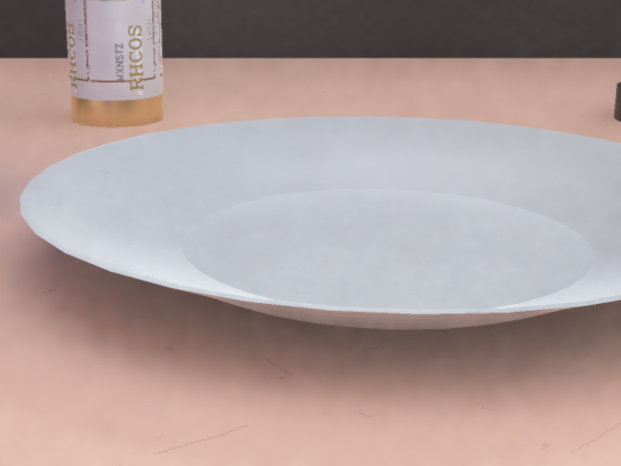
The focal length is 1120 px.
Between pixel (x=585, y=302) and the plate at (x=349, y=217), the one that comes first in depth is pixel (x=585, y=302).
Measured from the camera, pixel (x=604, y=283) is 35.8 cm away.
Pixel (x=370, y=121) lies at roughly 52.3 cm from the camera.
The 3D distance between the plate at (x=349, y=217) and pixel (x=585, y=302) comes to 16.0 cm.
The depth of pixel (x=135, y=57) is 61.2 cm.
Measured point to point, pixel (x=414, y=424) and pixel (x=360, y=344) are 5.3 cm apart.
